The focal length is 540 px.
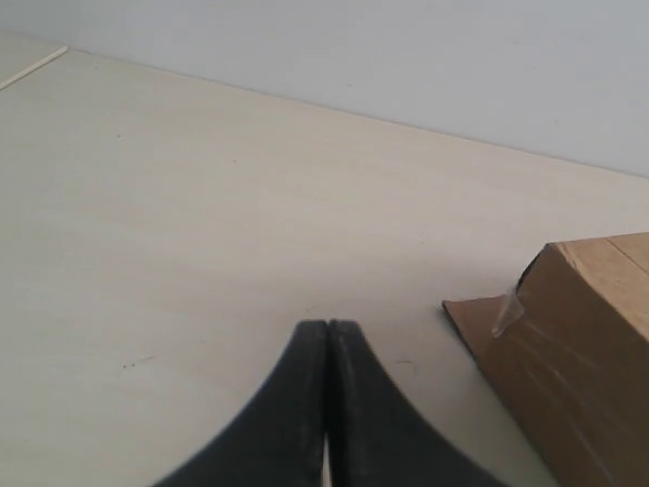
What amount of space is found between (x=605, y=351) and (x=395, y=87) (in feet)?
1.43

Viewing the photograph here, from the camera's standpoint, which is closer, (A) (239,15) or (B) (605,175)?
(A) (239,15)

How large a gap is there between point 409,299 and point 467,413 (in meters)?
0.10

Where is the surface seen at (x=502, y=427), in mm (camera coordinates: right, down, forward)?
(105, 108, 328)

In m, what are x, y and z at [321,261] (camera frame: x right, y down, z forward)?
(-0.003, 0.014, 0.419)

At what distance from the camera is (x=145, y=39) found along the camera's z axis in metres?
0.62

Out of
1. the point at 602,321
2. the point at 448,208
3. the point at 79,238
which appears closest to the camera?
the point at 602,321

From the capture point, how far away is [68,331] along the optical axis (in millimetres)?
323

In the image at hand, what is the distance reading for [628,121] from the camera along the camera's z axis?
0.64 metres

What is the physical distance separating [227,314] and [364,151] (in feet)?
0.95

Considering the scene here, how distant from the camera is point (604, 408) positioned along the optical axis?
27.6 centimetres

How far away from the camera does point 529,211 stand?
1.800 ft

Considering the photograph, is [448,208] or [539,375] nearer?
[539,375]

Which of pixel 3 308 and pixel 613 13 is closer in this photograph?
pixel 3 308

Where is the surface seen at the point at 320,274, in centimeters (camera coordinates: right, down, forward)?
(-0.3, 2.3, 40.6)

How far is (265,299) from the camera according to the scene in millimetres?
374

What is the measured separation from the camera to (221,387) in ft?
1.02

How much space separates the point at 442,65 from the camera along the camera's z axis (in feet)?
2.01

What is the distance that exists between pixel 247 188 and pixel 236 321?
0.16m

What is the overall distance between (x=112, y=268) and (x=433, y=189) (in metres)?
0.32

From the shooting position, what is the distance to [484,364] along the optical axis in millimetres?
354

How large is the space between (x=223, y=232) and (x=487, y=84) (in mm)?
380

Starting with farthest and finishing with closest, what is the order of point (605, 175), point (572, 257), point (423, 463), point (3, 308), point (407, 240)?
point (605, 175), point (407, 240), point (3, 308), point (572, 257), point (423, 463)
